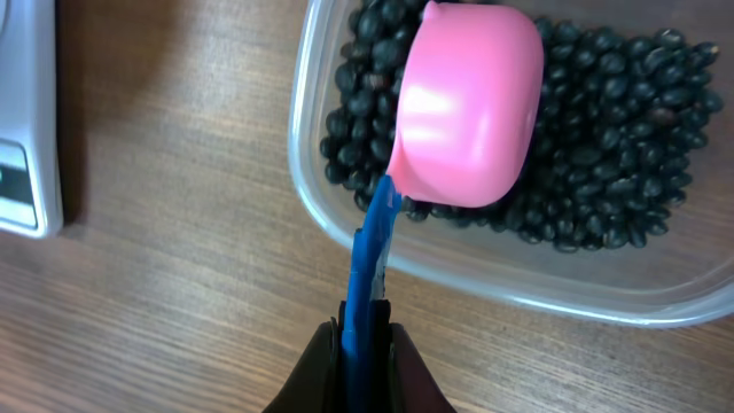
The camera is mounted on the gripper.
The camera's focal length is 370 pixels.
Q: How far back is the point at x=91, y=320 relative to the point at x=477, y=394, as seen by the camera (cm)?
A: approximately 5 cm
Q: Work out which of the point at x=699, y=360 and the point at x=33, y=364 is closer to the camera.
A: the point at x=699, y=360
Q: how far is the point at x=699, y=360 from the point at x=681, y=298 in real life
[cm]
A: approximately 4 cm
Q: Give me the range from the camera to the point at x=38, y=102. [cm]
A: approximately 21 cm
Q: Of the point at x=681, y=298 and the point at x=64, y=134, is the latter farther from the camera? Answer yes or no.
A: yes
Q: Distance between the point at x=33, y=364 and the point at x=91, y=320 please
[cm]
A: approximately 7 cm
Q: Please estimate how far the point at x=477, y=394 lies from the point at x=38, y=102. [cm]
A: approximately 30 cm
